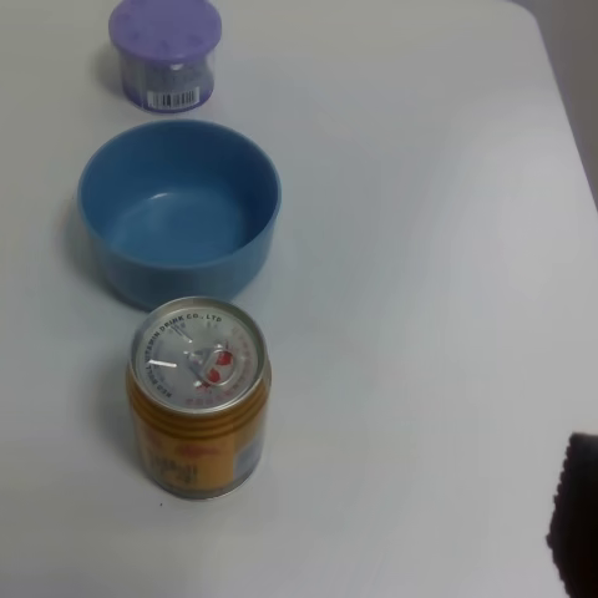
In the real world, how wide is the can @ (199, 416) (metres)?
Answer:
about 0.061 metres
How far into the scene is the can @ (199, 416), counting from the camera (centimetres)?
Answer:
about 30.9 centimetres
